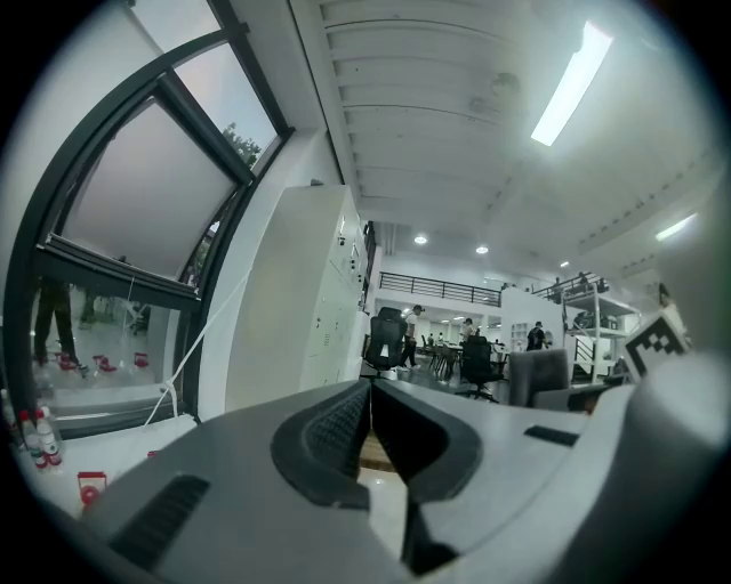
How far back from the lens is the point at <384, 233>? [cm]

487.3

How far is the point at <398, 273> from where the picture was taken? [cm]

525.5

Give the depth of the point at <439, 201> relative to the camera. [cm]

206.2

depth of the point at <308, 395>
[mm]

82

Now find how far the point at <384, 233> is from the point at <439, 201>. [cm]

289.4

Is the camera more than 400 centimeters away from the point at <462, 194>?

nope

